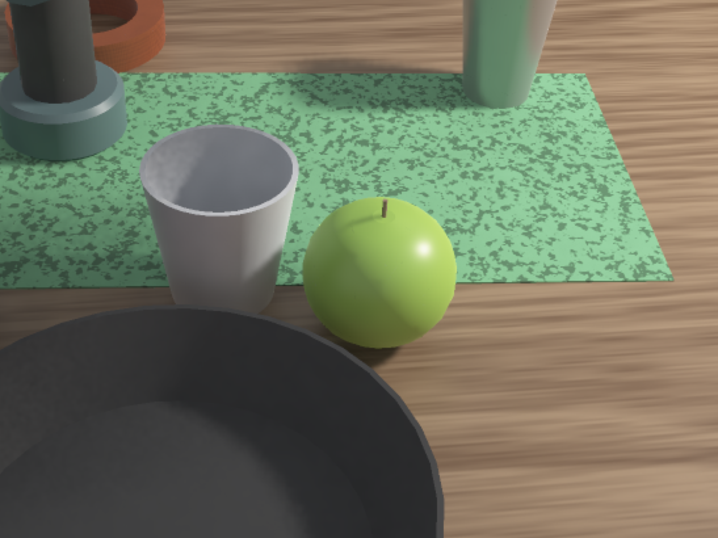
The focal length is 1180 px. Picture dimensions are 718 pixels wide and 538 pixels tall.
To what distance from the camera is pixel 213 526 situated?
0.535 meters

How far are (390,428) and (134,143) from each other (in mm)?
318

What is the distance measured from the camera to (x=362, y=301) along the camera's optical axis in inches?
23.20

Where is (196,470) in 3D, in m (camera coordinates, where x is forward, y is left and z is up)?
(0.559, 0.077, -0.096)

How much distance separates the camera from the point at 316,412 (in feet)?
1.887

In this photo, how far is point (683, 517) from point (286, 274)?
0.254 metres

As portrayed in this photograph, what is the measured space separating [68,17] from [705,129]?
0.432 meters

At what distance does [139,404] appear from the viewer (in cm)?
59.0

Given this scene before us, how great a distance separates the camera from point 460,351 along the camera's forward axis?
2.093ft

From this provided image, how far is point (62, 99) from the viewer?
29.03 inches

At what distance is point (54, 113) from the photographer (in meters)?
0.730

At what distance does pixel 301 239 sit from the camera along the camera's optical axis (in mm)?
703

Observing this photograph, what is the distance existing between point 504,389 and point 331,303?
10.2 cm

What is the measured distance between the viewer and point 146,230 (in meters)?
0.702

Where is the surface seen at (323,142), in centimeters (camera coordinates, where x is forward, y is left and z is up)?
(78.3, 2.3, 8.4)

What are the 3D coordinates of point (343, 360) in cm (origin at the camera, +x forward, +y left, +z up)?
(56.7, 0.8, -4.4)
